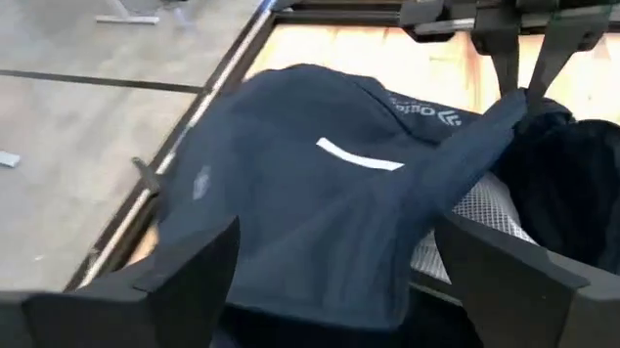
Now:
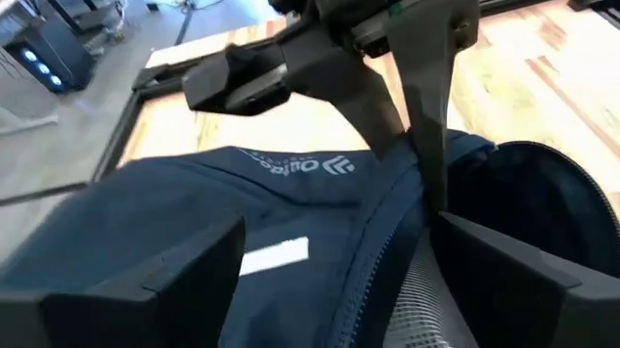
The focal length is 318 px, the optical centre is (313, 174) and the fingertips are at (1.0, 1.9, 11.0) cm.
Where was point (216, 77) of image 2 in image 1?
[430, 12]
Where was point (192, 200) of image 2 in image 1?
[341, 108]
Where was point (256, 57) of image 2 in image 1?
[450, 8]
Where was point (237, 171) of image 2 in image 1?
[377, 95]
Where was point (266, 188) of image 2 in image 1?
[396, 114]
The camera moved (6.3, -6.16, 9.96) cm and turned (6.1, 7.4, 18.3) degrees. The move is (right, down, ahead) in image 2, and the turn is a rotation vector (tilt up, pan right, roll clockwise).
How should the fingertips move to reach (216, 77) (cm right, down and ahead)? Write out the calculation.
In image 1: (430, 12)
Lens distortion: small
Without the rotation = (430, 12) rotated by (-6.1, -7.4, -18.3) degrees = (335, 36)
Disparity in x = 335 − 216 = 119 px
Pixels from centre = 335 − 313 = 22 px
Depth = (focal length × move right − pixels from centre × move ahead) ÷ disparity = (318 × 6.3 − 22 × 9.96) ÷ 119 = (2003.4 − 219.12) ÷ 119 = 1784.28 ÷ 119 = 15.0 cm
Right of the camera = (x − centre x) × depth ÷ focal length = (216 − 313) × 15.0 ÷ 318 = -4.6 cm
Down from the camera = (y − centre y) × depth ÷ focal length = (77 − 174) × 15.0 ÷ 318 = -4.6 cm
From the fingertips = (right, down, depth) − fingertips = (-4.6, -4.6, 15.0) − (1.0, 1.9, 11.0) = (-5.6, -6.5, 4.0) cm
Between the fingers? no
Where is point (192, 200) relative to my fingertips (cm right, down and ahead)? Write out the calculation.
In image 1: (341, 108)
Lens distortion: small
Without the rotation = (341, 108) rotated by (-6.1, -7.4, -18.3) degrees = (284, 143)
Disparity in x = 284 − 192 = 92 px
Pixels from centre = 284 − 313 = -29 px
Depth = (focal length × move right − pixels from centre × move ahead) ÷ disparity = (318 × 6.3 − (-29) × 9.96) ÷ 92 = (2003.4 − (-288.84)) ÷ 92 = 2292.24 ÷ 92 = 24.9 cm
Right of the camera = (x − centre x) × depth ÷ focal length = (192 − 313) × 24.9 ÷ 318 = -9.5 cm
Down from the camera = (y − centre y) × depth ÷ focal length = (200 − 174) × 24.9 ÷ 318 = 2.0 cm
From the fingertips = (right, down, depth) − fingertips = (-9.5, 2.0, 24.9) − (1.0, 1.9, 11.0) = (-10.5, 0.1, 13.9) cm
Between the fingers? no
